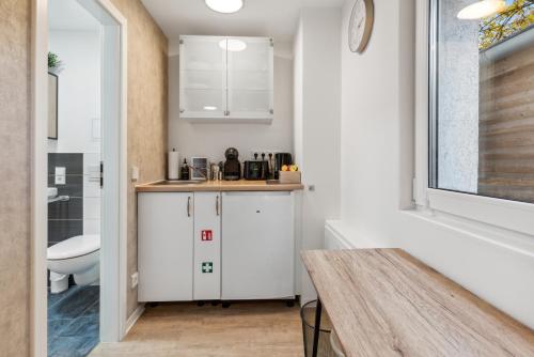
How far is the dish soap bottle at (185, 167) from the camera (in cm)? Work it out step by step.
Edge pixels: (185, 158), (184, 180)
Physical size ≈ 21.2 cm
Size in pixels = √((185 − 184)² + (180 − 158)²) = 22 px
Focal length ≈ 280 px
Depth = focal length × physical size / size in pixels = 280 × 21.2 / 22 = 269.8 cm
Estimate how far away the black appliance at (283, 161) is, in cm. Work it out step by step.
Edge pixels: (278, 152), (278, 179)
Physical size ≈ 26.0 cm
Size in pixels = 179 − 152 = 27 px
Depth = focal length × physical size / size in pixels = 280 × 26.0 / 27 = 269.6 cm
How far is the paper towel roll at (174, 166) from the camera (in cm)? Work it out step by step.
Edge pixels: (173, 148), (173, 180)
Physical size ≈ 30.2 cm
Size in pixels = 180 − 148 = 32 px
Depth = focal length × physical size / size in pixels = 280 × 30.2 / 32 = 264.2 cm
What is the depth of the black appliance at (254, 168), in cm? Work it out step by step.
Edge pixels: (243, 170), (269, 170)
Physical size ≈ 25.0 cm
Size in pixels = 269 − 243 = 26 px
Depth = focal length × physical size / size in pixels = 280 × 25.0 / 26 = 269.2 cm
